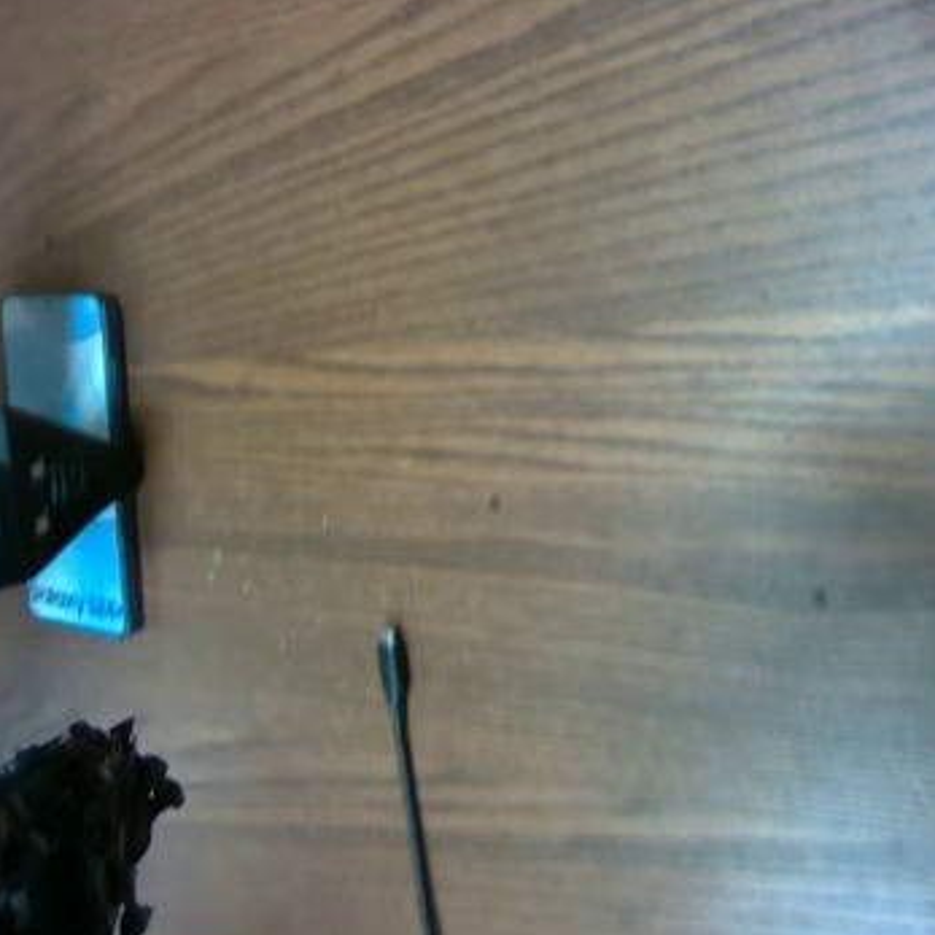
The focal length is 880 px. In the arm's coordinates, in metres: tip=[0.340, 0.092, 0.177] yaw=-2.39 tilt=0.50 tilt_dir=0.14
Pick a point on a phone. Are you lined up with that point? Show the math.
Phone: at (60, 327)
Spot straight below the gripper: (828, 490)
Offset right in the picture ~ -0.333 m
Offset up in the picture ~ 0.047 m
Picture right, in the arm's axes = (cos(yaw), sin(yaw)) = (cos(-2.39), sin(-2.39)) = (-0.731, -0.683)
Picture up, in the arm's axes = (-sin(yaw), cos(yaw)) = (0.683, -0.731)
Move = offset right * picture right + offset up * picture up = -0.333 * (-0.731, -0.683) + 0.047 * (0.683, -0.731) = (0.276, 0.193) m
Target = tip + move = (0.340, 0.092) + (0.276, 0.193) = (0.616, 0.285) m
Length of the move = sqrt(0.276**2 + 0.193**2) = 0.337 m
Lined up (within 0.02 m)? 0.337 >= 0.02, so no
